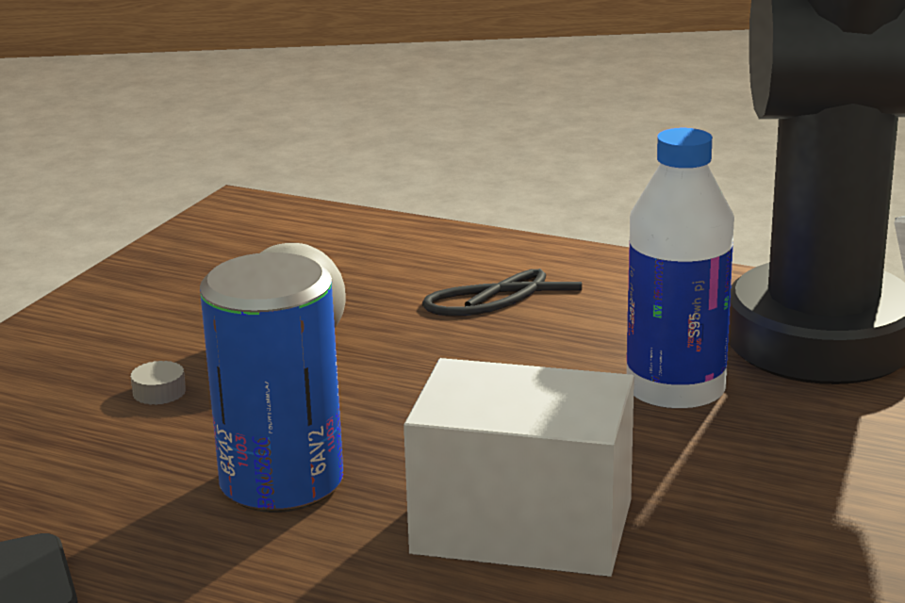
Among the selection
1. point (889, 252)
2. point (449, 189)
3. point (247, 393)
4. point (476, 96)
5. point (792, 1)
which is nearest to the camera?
point (247, 393)

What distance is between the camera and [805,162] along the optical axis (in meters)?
0.923

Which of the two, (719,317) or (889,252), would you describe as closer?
(719,317)

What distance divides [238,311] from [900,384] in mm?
403

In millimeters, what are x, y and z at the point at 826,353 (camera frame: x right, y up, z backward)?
(217, -30, -938)

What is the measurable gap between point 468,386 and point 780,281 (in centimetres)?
25.6

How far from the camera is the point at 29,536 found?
0.808m

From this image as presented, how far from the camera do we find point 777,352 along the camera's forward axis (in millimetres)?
951

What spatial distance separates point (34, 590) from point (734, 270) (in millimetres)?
539

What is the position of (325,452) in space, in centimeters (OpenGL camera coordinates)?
(-6.5, -7.8, -83.4)

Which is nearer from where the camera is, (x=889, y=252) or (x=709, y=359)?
(x=709, y=359)

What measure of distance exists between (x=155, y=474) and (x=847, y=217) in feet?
1.365

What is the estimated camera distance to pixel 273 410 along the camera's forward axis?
80.8 cm

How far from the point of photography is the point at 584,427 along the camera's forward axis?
0.761m

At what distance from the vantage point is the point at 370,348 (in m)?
1.009

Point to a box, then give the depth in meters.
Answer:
[520,465], 0.763 meters

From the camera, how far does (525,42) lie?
13.285ft

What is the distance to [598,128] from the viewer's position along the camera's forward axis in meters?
3.439

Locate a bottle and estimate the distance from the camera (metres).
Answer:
[680, 277], 0.894 metres
